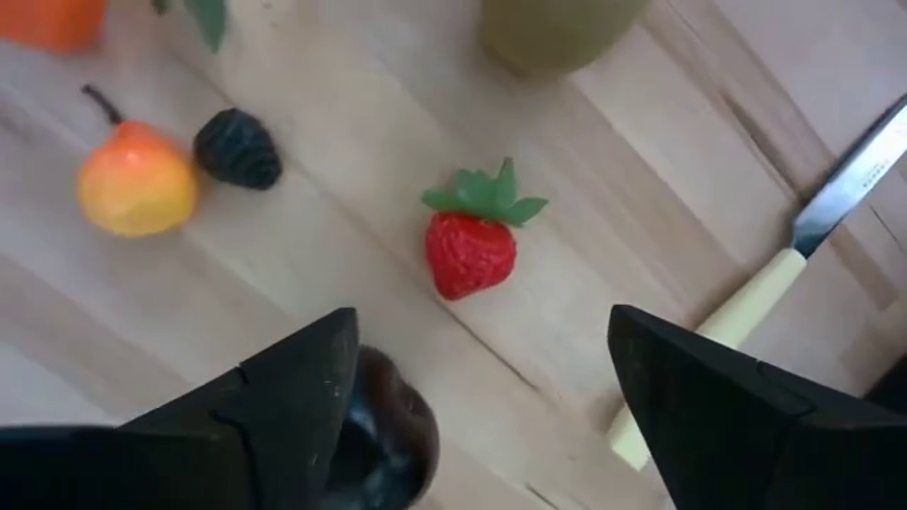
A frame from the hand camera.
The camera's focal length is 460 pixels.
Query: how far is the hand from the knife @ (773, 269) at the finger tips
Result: 143 millimetres
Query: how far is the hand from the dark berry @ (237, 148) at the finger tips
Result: 97 millimetres
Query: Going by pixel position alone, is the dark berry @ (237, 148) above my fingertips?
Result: yes
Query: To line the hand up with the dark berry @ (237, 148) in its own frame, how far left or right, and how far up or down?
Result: left 76 millimetres, up 36 millimetres
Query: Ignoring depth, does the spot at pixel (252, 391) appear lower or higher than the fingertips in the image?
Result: lower
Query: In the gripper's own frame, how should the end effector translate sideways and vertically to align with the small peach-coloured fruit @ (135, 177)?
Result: left 102 millimetres, up 29 millimetres
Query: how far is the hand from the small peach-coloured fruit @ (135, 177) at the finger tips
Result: 112 millimetres
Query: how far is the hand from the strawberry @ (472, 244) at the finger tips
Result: 45 millimetres
